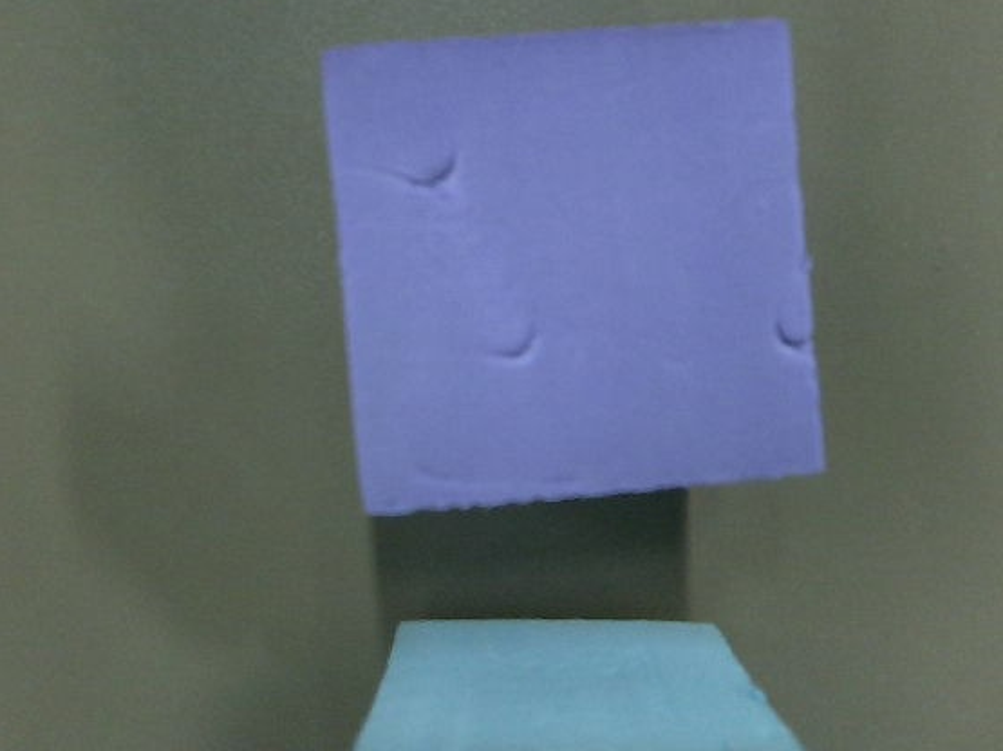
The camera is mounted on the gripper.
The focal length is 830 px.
Q1. At which pixel can you see the purple block, and how far away, in centimetres? Answer in JSON.
A1. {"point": [568, 264], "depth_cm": 10.8}

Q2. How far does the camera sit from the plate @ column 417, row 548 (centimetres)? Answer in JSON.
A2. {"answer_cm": null}

